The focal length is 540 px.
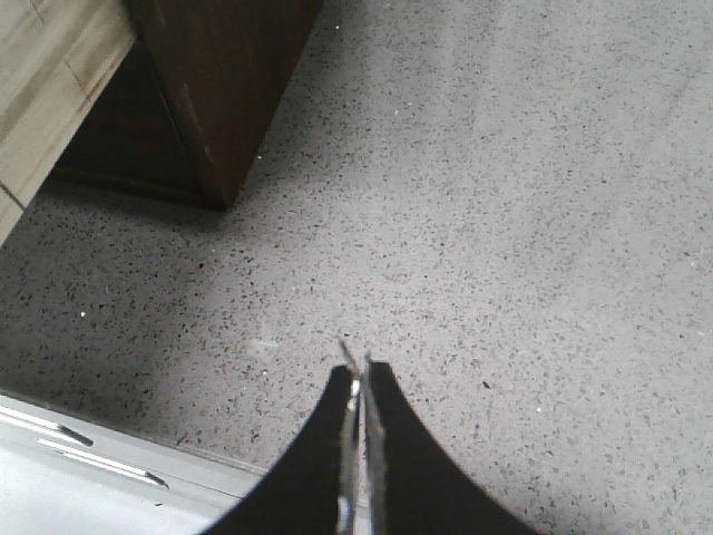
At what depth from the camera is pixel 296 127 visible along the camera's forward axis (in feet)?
1.16

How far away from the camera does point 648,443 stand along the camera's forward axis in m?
0.25

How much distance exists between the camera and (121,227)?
313 millimetres

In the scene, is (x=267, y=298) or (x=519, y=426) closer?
(x=519, y=426)

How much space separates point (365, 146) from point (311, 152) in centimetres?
3.5

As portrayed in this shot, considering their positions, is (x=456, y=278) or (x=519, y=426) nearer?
(x=519, y=426)

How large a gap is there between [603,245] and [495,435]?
126mm

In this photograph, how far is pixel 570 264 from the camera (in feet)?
0.98

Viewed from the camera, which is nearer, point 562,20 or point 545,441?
point 545,441

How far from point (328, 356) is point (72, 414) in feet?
0.40

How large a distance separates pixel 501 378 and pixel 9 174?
220mm

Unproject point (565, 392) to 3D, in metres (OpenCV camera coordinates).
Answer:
(0.098, 0.066, 0.263)

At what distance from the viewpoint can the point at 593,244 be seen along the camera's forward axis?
0.31 m

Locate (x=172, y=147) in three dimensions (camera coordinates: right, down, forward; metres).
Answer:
(-0.095, -0.054, 0.276)

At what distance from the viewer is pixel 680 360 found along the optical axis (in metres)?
0.27

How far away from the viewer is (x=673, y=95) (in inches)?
14.47

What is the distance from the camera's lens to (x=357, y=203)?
32.2 centimetres

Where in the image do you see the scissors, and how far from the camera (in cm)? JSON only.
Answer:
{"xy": [349, 356], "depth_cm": 26.5}
